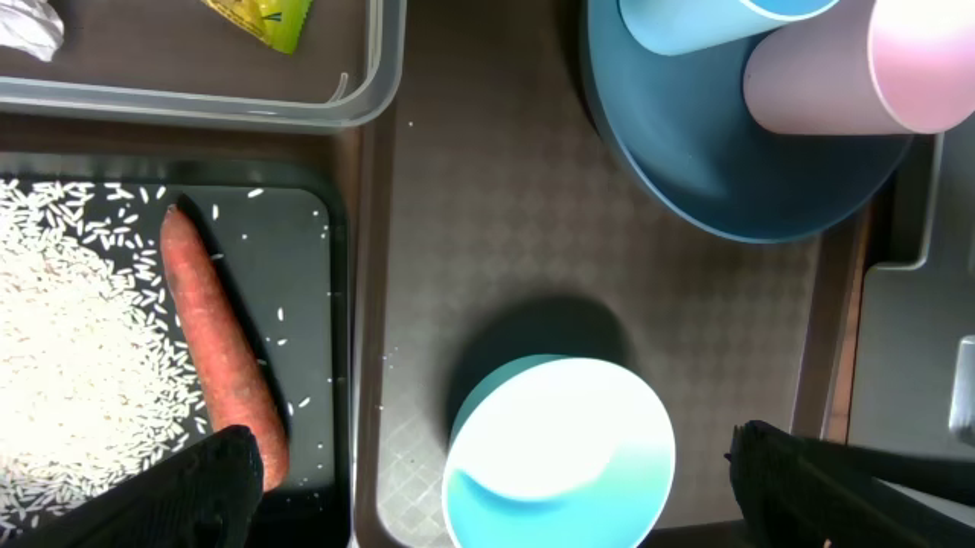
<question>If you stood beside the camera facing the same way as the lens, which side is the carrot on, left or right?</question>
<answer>Left.</answer>
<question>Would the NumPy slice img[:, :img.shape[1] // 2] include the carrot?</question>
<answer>Yes.</answer>
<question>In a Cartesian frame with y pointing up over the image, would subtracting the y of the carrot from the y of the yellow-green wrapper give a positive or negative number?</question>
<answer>Positive.</answer>
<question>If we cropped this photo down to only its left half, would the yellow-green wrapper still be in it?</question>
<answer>Yes.</answer>
